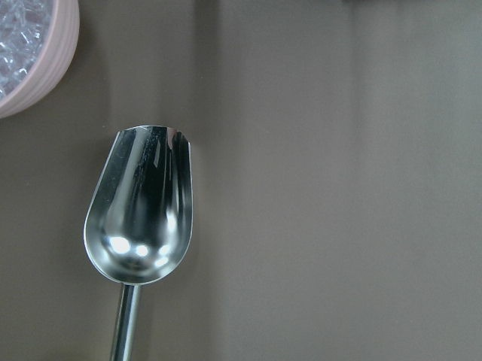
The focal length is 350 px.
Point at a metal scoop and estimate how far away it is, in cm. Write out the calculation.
Position in the image: (138, 229)
Edge pixels: (84, 243), (188, 243)
Apparent span = 188 − 84 = 104 px
Real span ≈ 9.5 cm
Depth = focal length × real span / apparent span = 350 × 9.5 / 104 = 32.0 cm
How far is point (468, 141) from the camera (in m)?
0.336
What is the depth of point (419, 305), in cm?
34.9
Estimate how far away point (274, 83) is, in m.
0.341
